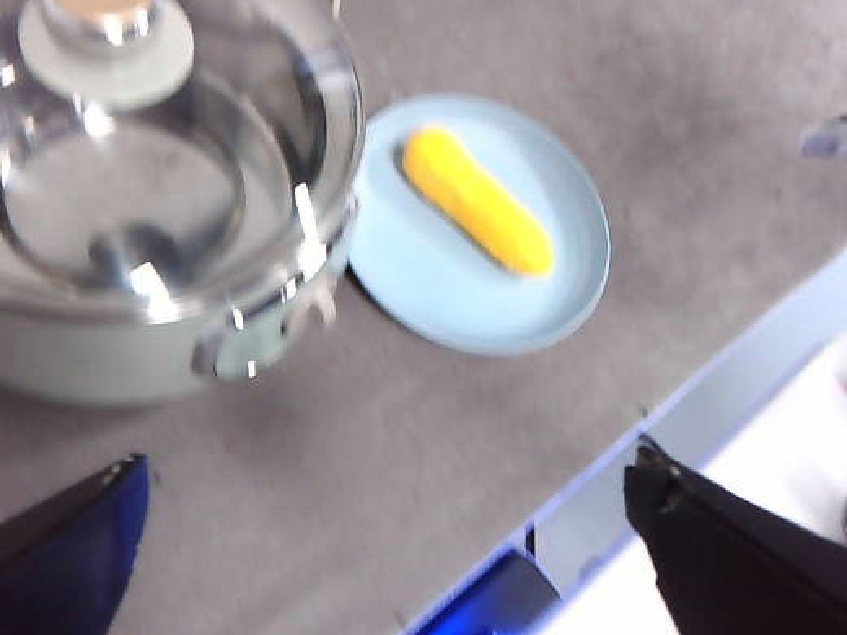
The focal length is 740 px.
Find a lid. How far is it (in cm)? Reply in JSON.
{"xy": [103, 129], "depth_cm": 44.6}
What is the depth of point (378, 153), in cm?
52.6
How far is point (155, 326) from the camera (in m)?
0.316
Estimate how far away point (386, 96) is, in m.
0.557
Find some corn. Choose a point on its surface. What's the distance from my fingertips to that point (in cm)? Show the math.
Where the fingertips would meet: pixel (389, 474), depth ≈ 13.3 cm
Corn: pixel (476, 199), depth ≈ 50.5 cm
Forward = object depth − fingertip depth = 50.5 − 13.3 = 37.2 cm
Right of the fingertips ≈ 5.9 cm
Down from the fingertips ≈ -11.3 cm
Straight-line distance = √(forward² + right² + down²) = √(37.2² + 5.9² + (-11.3)²) = 39.3 cm
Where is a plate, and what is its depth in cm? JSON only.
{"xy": [419, 282], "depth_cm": 49.8}
